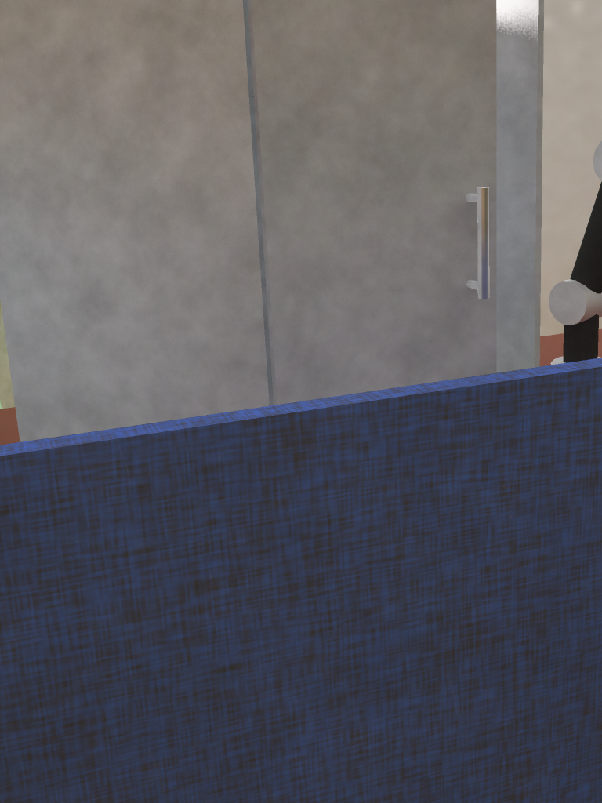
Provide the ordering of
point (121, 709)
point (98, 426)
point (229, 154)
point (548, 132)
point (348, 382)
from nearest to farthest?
point (121, 709) → point (229, 154) → point (348, 382) → point (98, 426) → point (548, 132)

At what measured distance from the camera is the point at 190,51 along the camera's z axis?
0.855 m

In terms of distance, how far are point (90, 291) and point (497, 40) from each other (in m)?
0.582

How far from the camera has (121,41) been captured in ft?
2.867

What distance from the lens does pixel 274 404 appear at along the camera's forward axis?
3.044 feet

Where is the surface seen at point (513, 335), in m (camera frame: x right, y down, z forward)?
(0.272, -0.085, 1.225)

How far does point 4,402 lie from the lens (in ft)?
13.181

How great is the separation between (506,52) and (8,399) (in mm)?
3269

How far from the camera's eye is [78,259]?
3.115 feet

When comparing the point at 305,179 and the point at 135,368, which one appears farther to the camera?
the point at 135,368

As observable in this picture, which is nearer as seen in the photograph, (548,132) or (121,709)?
(121,709)

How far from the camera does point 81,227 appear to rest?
939 millimetres

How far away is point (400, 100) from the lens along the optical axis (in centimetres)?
88.0

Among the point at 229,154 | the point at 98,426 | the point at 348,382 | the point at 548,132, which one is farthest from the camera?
the point at 548,132

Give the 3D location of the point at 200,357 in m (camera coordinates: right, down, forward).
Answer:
(-0.099, -0.043, 0.935)

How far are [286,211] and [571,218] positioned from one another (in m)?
3.973

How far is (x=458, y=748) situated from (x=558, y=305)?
2.922 ft

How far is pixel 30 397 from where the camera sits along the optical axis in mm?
1013

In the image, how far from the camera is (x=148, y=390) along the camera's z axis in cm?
96.4

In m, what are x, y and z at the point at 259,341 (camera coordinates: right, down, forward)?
(-0.040, -0.057, 0.910)

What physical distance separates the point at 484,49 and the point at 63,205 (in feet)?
1.406

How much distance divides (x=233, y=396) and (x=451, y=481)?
39.1 centimetres
